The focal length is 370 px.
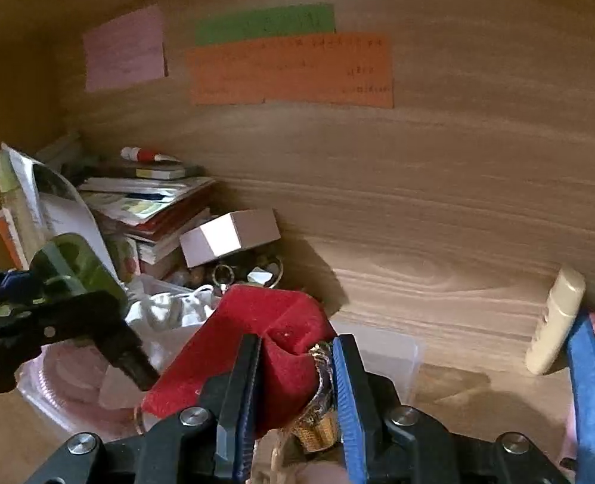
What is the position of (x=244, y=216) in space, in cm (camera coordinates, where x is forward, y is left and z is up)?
(33.4, 4.8, 2.3)

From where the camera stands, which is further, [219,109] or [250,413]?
[219,109]

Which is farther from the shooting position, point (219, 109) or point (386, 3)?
point (219, 109)

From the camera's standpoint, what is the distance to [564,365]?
10.90 inches

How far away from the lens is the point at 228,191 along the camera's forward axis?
39.1 cm

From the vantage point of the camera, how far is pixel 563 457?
187 mm

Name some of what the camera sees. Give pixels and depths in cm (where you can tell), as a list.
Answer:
- clear plastic bin (396, 355)
- table (479, 397): 26.8 cm
- small white box (235, 230): 31.8 cm
- red velvet pouch (265, 337)
- cream tube (557, 325): 24.4 cm
- white cloth bag (169, 313): 25.1 cm

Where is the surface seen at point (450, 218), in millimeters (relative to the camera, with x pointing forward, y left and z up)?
(304, -134, 22)

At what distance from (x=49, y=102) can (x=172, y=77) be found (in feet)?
0.79

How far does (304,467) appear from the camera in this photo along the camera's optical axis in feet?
0.56

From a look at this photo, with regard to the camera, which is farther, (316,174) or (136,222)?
(316,174)

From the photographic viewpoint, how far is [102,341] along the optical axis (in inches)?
6.10

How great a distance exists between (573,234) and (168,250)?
1.241ft

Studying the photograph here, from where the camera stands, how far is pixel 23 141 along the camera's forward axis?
1.296ft

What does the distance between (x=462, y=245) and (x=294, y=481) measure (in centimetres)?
24.7

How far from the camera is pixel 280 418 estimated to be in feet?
0.32

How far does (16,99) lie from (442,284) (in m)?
0.58

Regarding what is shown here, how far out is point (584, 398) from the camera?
0.627 feet
